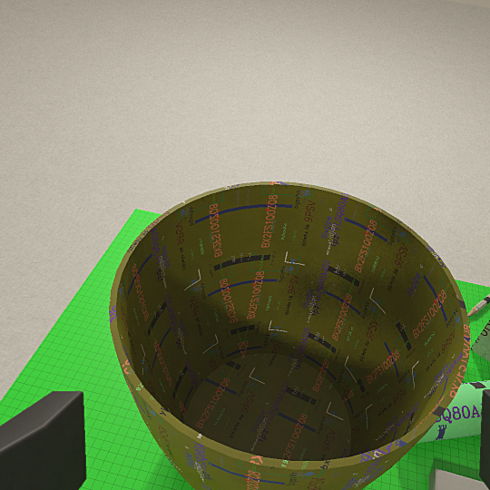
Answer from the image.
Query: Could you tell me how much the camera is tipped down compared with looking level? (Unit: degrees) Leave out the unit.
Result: 44
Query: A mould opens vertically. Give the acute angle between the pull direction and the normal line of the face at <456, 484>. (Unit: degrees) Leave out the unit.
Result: 0
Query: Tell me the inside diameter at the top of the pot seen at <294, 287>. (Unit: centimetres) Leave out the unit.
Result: 24.3
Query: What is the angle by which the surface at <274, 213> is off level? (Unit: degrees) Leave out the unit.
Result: 86
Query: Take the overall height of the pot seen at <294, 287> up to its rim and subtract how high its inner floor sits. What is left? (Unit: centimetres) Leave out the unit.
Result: 21.8
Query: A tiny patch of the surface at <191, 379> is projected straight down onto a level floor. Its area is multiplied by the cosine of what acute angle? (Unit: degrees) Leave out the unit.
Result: 75
